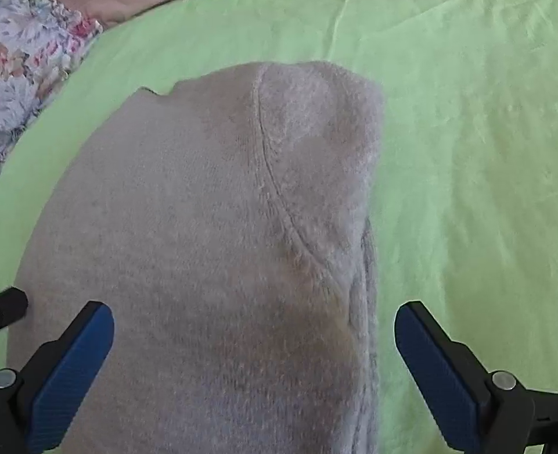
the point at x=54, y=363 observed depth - 0.07 metres
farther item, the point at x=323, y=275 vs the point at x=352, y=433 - the point at x=323, y=275
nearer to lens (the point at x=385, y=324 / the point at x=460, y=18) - the point at x=385, y=324
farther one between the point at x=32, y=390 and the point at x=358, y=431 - the point at x=358, y=431
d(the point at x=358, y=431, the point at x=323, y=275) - 0.06 metres
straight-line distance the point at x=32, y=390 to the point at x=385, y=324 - 0.16 metres
